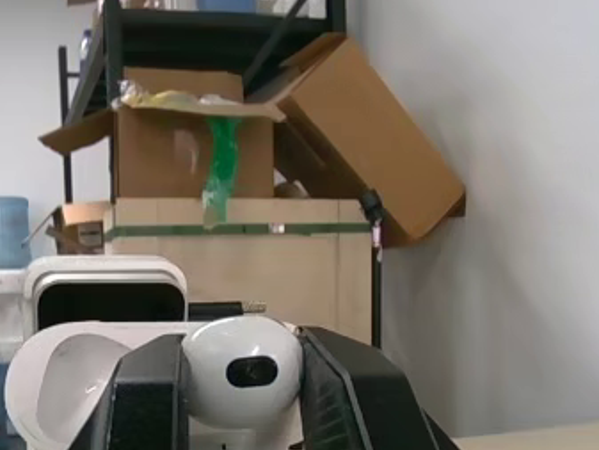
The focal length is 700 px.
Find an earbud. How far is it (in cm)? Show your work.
Position in the image: (242, 358)
Edge pixels: (242, 317), (242, 427)
Apparent size = 427 - 317 = 110 px
Physical size ≈ 1.5 cm
Depth = focal length * physical size / apparent size = 700 * 1.5 / 110 = 9.5 cm
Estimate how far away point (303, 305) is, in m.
1.038
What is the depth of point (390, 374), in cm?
7.8
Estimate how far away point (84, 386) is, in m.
0.124
